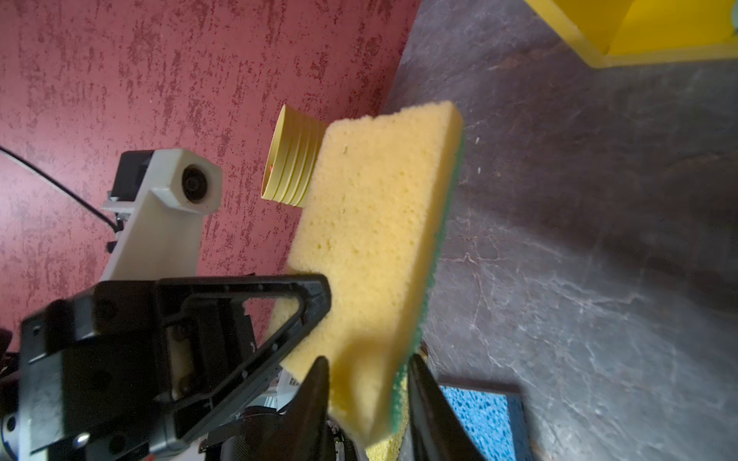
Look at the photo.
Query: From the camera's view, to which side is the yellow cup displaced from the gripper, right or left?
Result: left
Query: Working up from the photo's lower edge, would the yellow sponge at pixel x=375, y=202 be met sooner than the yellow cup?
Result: yes
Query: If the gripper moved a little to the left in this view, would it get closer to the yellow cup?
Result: yes
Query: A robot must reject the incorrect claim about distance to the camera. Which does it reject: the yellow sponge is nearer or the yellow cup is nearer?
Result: the yellow cup is nearer
